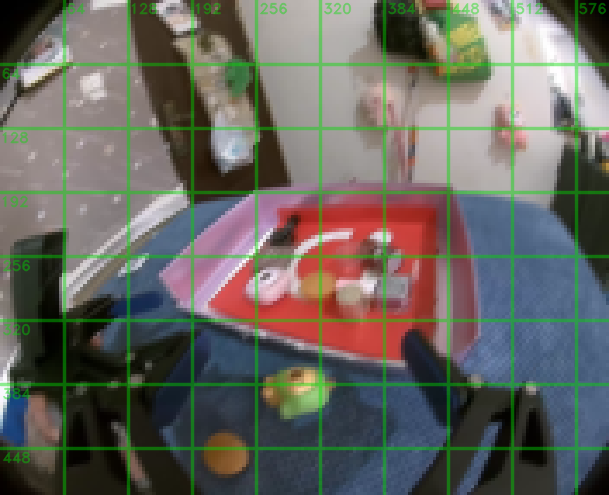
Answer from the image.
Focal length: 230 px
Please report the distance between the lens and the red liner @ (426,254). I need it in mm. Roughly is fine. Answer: around 256 millimetres
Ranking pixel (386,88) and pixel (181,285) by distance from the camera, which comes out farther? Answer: pixel (386,88)
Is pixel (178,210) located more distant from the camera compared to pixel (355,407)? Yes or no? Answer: yes
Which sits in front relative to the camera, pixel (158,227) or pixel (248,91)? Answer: pixel (158,227)
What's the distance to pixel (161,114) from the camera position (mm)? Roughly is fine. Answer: around 663 millimetres
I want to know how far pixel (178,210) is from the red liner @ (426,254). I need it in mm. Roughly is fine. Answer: around 847 millimetres
